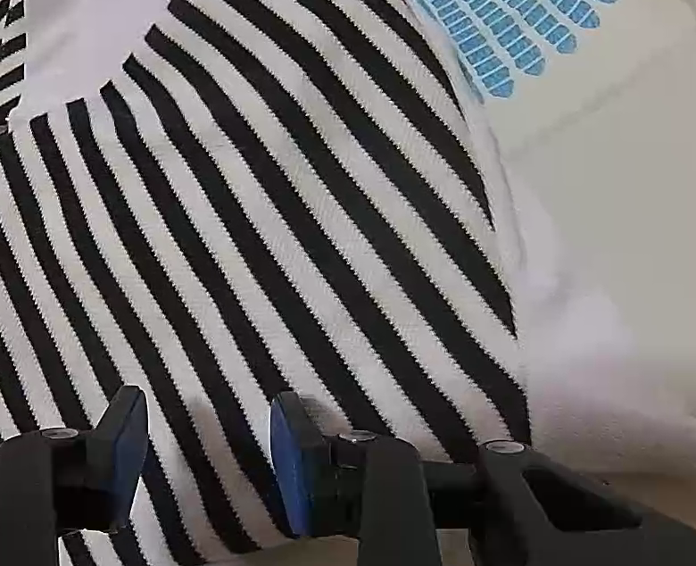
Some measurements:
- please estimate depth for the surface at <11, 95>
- 26.3 cm
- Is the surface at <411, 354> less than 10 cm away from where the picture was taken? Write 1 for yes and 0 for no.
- 0
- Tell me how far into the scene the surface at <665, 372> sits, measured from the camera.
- 17.4 cm
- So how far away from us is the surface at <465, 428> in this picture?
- 17.8 cm
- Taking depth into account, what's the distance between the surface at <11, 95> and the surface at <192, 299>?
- 14.6 cm
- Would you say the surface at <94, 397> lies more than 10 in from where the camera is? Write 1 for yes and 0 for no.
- 0
